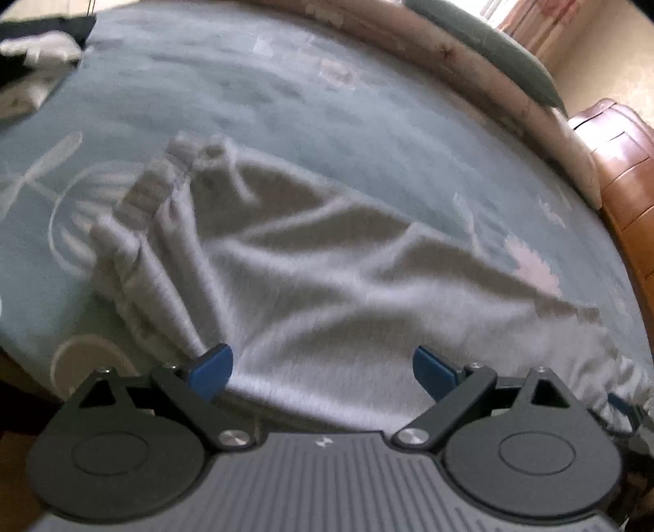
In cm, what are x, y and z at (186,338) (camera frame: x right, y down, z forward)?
(-6.9, 3.2, 14.2)

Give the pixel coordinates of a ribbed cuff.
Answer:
(164, 184)

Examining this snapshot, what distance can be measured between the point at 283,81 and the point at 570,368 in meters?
0.52

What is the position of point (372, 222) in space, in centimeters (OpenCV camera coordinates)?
(3.9, -4.2, 23.6)

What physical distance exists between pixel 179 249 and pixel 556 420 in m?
0.18

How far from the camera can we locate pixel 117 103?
22.2cm

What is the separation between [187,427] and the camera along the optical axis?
0.222 feet

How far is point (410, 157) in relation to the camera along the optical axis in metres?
0.35

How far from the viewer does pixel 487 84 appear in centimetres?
70.6

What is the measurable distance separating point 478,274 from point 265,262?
0.20 meters

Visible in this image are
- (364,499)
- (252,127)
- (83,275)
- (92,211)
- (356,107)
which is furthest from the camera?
(356,107)

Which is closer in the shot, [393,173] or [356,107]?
[393,173]

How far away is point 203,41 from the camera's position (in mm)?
354

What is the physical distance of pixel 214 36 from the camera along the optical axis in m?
0.38

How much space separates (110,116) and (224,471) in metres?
0.31

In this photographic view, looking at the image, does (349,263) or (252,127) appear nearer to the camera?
(349,263)

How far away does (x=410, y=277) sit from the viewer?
9.06 inches

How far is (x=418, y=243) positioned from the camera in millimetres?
246
